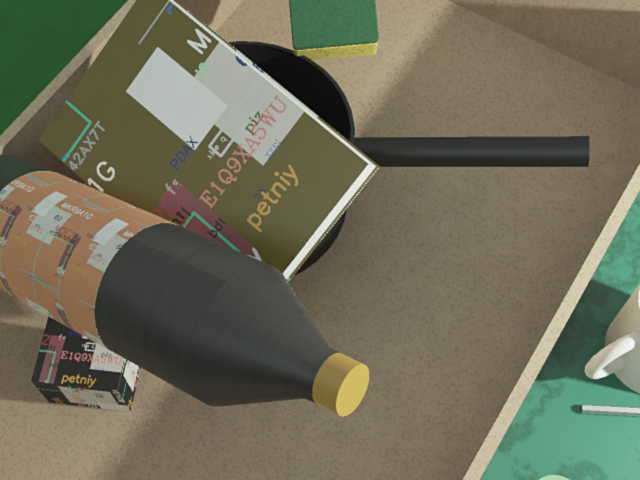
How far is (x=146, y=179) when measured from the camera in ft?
2.057

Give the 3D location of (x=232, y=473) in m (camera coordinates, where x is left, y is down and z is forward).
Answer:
(0.063, 0.167, 0.671)

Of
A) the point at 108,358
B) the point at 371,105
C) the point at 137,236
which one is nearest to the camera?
the point at 137,236

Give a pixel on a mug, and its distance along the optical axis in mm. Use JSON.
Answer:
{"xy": [630, 342], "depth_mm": 641}

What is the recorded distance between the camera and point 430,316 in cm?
72.7

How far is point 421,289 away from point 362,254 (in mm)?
55

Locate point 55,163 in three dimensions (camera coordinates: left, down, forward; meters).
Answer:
(0.205, -0.059, 0.729)

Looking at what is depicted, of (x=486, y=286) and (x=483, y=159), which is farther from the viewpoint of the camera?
(x=486, y=286)

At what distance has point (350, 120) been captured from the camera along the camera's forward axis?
697 millimetres

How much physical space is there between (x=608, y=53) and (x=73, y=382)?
0.521 metres

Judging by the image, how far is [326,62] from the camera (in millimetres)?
840

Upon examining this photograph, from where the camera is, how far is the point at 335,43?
704 mm

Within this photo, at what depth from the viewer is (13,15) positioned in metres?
1.182

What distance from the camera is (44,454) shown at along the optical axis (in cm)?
67.8

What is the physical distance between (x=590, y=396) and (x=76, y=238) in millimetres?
393

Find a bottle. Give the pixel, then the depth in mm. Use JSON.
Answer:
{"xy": [164, 296], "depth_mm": 522}

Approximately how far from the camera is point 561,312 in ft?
1.975

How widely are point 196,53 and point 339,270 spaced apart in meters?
0.219

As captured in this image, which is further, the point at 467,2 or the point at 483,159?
the point at 467,2
